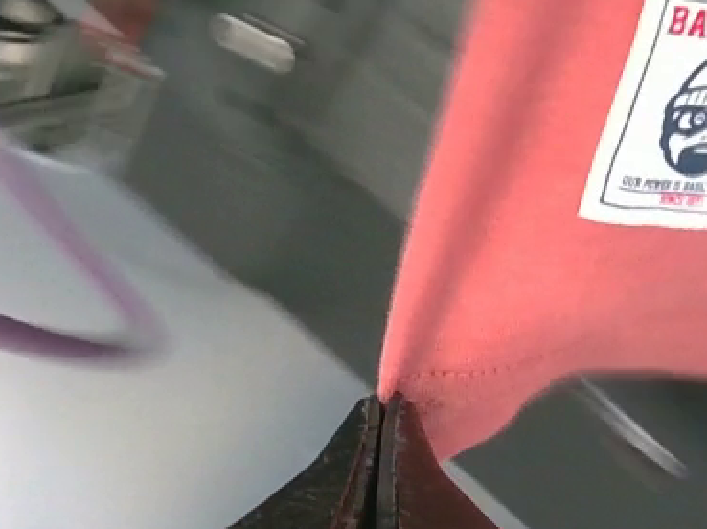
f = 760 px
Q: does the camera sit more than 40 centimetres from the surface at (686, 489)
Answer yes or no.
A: no
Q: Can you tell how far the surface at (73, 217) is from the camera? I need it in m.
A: 0.298 metres.
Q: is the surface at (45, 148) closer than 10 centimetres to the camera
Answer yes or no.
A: no
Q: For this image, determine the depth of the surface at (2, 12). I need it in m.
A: The surface at (2, 12) sits about 0.276 metres away.
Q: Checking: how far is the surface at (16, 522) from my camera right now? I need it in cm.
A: The camera is 39.2 centimetres from the surface at (16, 522).
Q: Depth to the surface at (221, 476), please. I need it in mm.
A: 309 millimetres, roughly.
